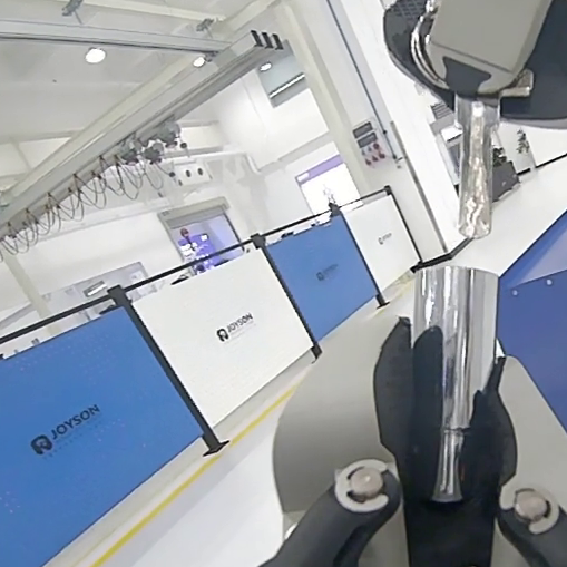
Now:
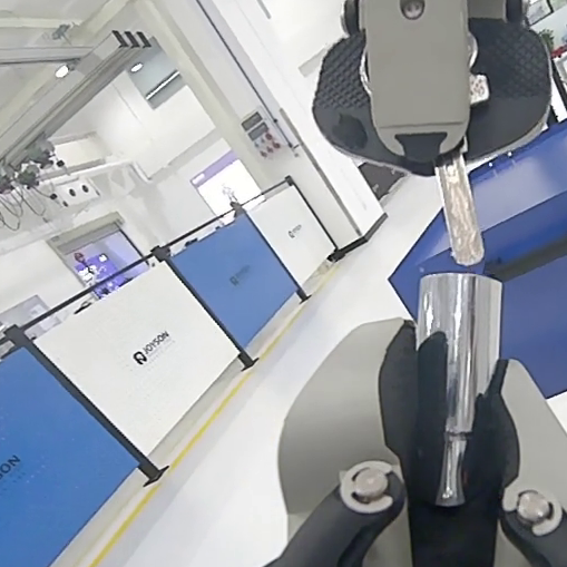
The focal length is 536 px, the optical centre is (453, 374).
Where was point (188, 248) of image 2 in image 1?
[283, 240]
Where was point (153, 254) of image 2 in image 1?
[250, 240]
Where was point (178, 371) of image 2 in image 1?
[255, 353]
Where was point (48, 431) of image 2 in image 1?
[128, 388]
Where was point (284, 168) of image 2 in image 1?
[385, 178]
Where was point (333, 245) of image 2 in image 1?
[418, 257]
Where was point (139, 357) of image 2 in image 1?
[222, 333]
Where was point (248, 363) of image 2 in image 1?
[318, 356]
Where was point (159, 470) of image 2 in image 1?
[220, 443]
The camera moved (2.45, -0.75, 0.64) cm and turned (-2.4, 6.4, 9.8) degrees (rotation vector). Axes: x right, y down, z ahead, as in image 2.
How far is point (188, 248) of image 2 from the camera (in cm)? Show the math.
Same point in image 1: (283, 240)
Lens distortion: small
Corrected for the turn = (283, 240) rotated by (2.4, -6.4, -9.8) degrees = (188, 247)
Parallax in y = 247 − 248 = -1 px, too small to triangulate
Depth ≈ 446.5 cm
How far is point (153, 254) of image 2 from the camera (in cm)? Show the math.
Same point in image 1: (250, 240)
Lens distortion: too large to triangulate
Depth ≈ 410.4 cm
